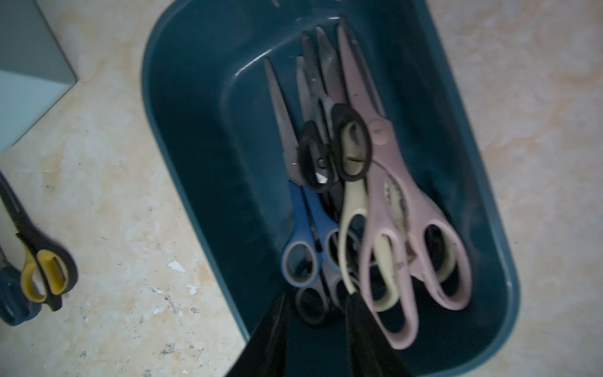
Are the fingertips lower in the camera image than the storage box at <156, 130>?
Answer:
yes
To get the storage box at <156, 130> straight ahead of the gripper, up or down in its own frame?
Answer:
up
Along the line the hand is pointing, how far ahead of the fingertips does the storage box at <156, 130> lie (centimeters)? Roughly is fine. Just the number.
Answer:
7
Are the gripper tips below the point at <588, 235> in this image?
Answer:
yes
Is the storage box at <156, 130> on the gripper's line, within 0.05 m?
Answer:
no
